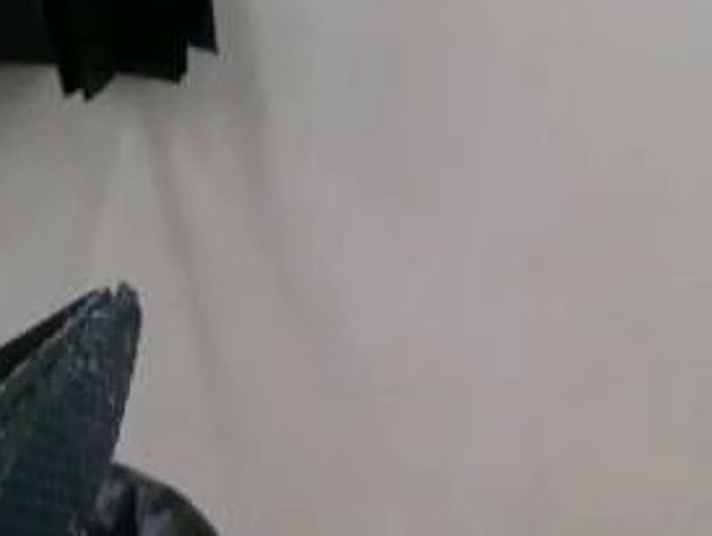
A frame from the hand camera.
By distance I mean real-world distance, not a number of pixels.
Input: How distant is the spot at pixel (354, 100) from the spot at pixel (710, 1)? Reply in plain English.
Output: The Euclidean distance from the spot at pixel (710, 1) to the spot at pixel (354, 100) measures 23.6 cm.
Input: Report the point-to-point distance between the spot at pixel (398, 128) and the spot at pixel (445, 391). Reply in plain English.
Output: Between the spot at pixel (398, 128) and the spot at pixel (445, 391), the distance is 14.7 cm.
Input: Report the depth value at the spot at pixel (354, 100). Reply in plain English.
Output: Along the camera's viewing axis, the spot at pixel (354, 100) is 56.3 cm out.
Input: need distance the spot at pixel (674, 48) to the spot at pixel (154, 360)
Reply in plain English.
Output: The straight-line distance between the spot at pixel (674, 48) and the spot at pixel (154, 360) is 39.2 cm.
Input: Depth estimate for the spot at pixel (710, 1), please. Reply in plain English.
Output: The estimated depth of the spot at pixel (710, 1) from the camera is 53.8 cm.
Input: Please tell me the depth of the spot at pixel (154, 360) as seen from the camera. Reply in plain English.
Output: The distance between the lens and the spot at pixel (154, 360) is 61.0 cm.
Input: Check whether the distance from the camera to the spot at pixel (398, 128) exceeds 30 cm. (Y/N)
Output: Y
